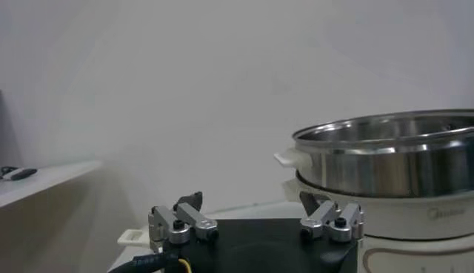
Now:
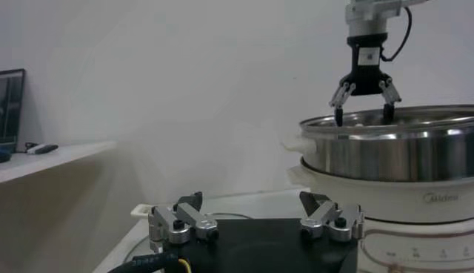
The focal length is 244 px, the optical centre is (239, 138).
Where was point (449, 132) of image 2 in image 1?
[449, 144]
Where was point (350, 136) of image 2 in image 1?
[346, 151]
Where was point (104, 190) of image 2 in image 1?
[91, 212]
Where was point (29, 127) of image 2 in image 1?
[7, 149]
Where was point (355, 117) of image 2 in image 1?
[349, 124]
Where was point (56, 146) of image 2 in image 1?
[35, 170]
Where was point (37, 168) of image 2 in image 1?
[10, 198]
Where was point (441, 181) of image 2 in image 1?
[445, 195]
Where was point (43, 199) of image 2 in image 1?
[24, 226]
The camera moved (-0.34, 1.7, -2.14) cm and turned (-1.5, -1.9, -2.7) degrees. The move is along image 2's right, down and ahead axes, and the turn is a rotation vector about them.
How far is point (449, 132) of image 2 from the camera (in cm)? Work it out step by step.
Same point in image 1: (449, 144)
Lens distortion: small
With the camera's turn undone = (449, 144) rotated by (1.5, 1.9, 2.7) degrees = (463, 148)
Shift in y = 148 - 132 = 16 px
Pixels from centre = 148 - 138 = 10 px
Depth = (focal length · move down - pixels from centre · move ahead) / shift = (244 · 1.7 - 10 · (-2.14)) / 16 = (414.8 - (-21.4)) / 16 = 436.2 / 16 = 27.3 cm
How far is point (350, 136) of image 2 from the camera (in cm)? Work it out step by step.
Same point in image 1: (346, 151)
Lens distortion: small
With the camera's turn undone = (346, 151) rotated by (1.5, 1.9, 2.7) degrees = (355, 150)
Shift in y = 150 - 136 = 14 px
Pixels from centre = 150 - 138 = 12 px
Depth = (focal length · move down - pixels from centre · move ahead) / shift = (244 · 1.7 - 12 · (-2.14)) / 14 = (414.8 - (-25.68)) / 14 = 440.48 / 14 = 31.5 cm
